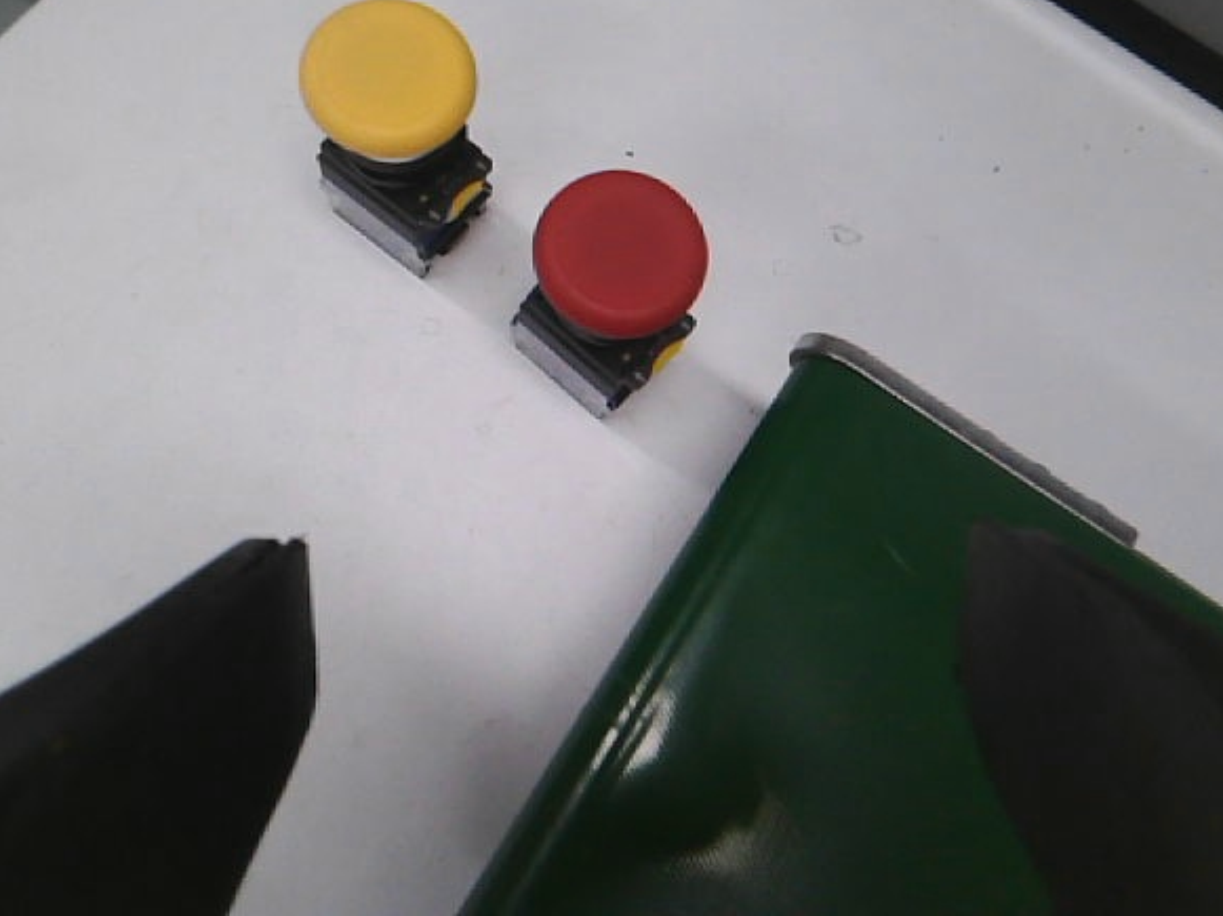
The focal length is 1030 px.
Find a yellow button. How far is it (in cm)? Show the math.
Position in the image: (386, 68)
Edges: (302, 78), (474, 78)
Span in pixels = 474 - 302 = 172 px
Actual span ~ 3.7 cm
Depth = focal length * actual span / span in pixels = 1030 * 3.7 / 172 = 22.2 cm
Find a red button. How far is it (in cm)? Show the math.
Position in the image: (619, 243)
Edges: (542, 215), (698, 293)
Span in pixels = sqrt((698 - 542)**2 + (293 - 215)**2) = 174 px
Actual span ~ 3.8 cm
Depth = focal length * actual span / span in pixels = 1030 * 3.8 / 174 = 22.5 cm
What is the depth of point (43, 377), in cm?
27.2
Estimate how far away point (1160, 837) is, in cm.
8.0
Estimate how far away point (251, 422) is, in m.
0.276
